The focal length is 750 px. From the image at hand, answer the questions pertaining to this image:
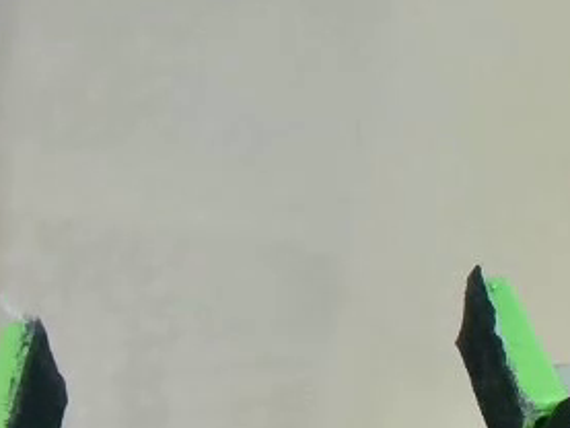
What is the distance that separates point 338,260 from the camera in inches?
12.47

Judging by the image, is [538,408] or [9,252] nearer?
[538,408]

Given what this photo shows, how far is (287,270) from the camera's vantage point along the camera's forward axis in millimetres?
315

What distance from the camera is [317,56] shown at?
0.301 m

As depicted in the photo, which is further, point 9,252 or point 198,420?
point 198,420

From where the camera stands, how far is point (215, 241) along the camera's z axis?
0.311m

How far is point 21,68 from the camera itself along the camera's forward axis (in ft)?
0.954

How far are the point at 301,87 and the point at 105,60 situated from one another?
0.081 m

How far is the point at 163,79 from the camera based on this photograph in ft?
0.973

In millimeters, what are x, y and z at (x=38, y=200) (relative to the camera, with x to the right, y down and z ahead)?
(-103, -4, 301)

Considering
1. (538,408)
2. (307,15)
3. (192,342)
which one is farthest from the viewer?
(192,342)

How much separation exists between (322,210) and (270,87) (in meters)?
0.056

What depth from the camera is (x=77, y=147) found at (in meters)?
0.299

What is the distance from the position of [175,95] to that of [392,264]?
0.116 m

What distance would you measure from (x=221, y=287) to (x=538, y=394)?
219 mm

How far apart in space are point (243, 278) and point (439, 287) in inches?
3.36

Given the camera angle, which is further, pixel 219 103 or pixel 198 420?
pixel 198 420

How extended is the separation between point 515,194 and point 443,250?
4.0 centimetres

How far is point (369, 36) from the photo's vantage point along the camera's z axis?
0.301 meters

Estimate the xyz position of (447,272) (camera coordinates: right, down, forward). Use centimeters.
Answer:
(7.1, 2.6, 32.2)

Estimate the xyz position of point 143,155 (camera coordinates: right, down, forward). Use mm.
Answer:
(-58, -24, 302)

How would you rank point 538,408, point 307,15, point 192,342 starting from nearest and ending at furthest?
point 538,408
point 307,15
point 192,342

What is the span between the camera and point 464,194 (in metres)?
0.316
